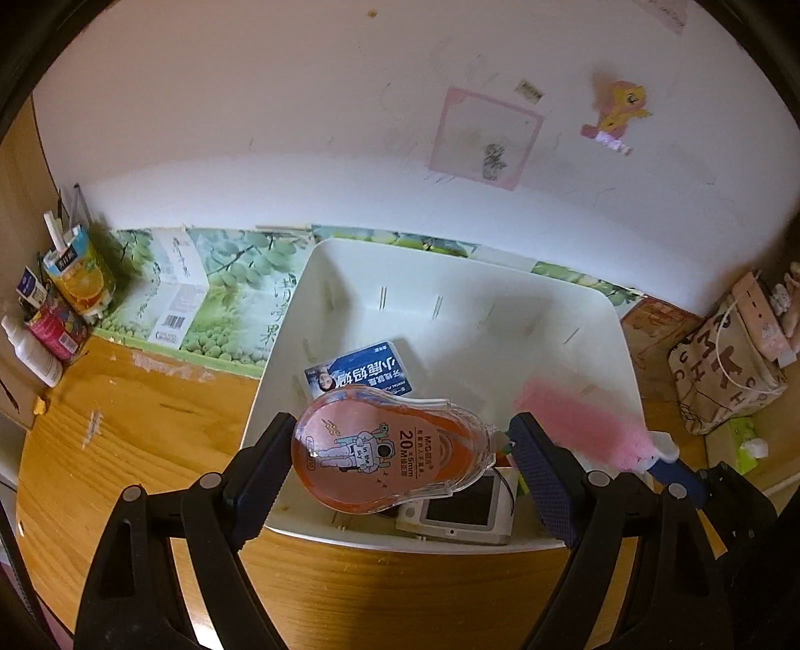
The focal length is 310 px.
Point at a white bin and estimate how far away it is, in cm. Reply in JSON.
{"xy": [620, 350], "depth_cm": 24.3}
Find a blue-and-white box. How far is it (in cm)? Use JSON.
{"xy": [360, 373], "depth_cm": 25.2}
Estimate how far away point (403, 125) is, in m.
0.180
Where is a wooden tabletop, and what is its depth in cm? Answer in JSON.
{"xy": [150, 425], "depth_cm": 22.5}
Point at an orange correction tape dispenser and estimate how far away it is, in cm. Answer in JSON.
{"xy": [393, 450], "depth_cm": 10.0}
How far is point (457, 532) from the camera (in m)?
0.175
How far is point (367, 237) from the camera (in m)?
0.266
